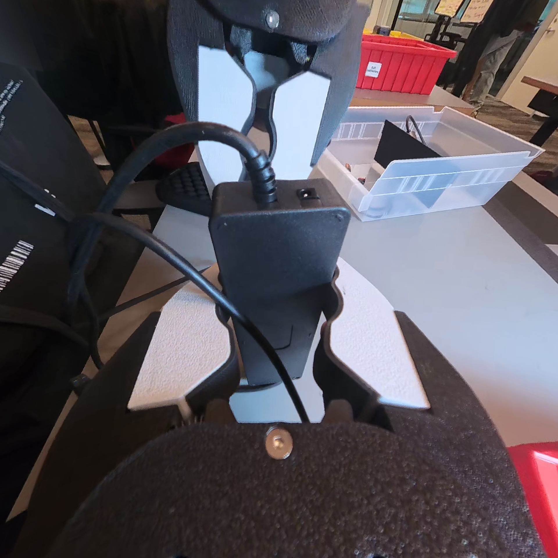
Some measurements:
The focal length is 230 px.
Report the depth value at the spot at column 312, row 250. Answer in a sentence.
The range from the camera to the spot at column 312, row 250 is 3 inches.
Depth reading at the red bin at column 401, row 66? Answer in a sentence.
The red bin at column 401, row 66 has a depth from the camera of 27 inches.
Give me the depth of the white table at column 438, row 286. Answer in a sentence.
Relative to the camera, the white table at column 438, row 286 sits at a depth of 12 inches.
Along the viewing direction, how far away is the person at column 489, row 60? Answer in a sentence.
From the viewpoint of this photo, the person at column 489, row 60 is 101 inches away.
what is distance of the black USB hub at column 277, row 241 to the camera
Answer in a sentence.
From the viewpoint of this photo, the black USB hub at column 277, row 241 is 3 inches away.
